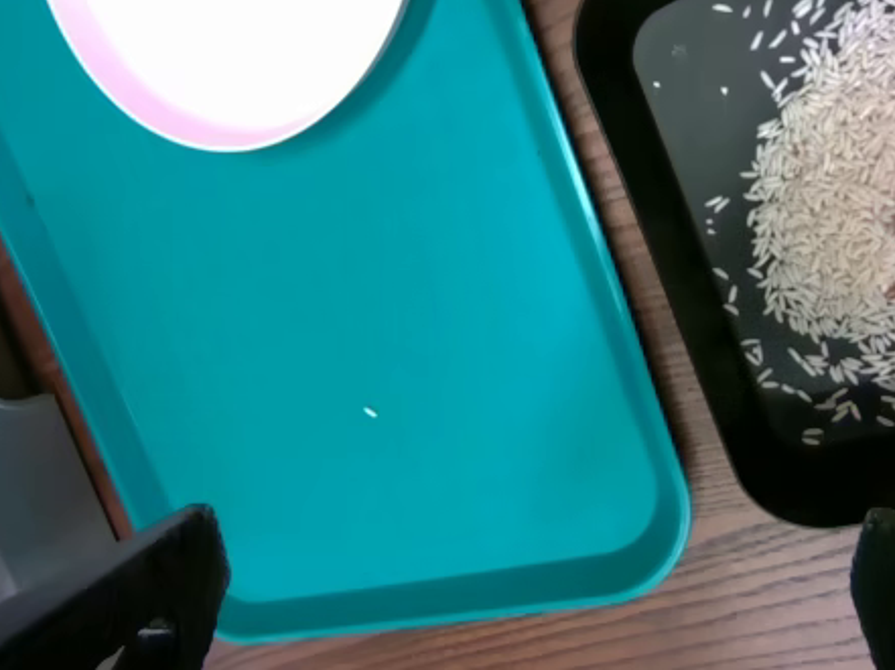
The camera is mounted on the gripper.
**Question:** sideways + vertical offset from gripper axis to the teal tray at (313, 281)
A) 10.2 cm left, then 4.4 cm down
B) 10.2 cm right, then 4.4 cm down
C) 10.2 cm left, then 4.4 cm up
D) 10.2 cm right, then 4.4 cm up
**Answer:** A)

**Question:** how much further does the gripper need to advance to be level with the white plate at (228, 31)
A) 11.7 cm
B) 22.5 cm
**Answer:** B)

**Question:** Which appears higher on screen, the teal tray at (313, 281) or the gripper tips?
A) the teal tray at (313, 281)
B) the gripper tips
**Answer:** A)

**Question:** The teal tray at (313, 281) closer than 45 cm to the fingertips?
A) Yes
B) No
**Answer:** A)

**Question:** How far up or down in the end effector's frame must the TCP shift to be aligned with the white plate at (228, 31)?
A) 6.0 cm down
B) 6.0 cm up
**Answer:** B)

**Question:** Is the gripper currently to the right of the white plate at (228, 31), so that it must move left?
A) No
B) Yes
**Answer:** B)

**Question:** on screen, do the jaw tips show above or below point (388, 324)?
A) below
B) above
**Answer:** A)

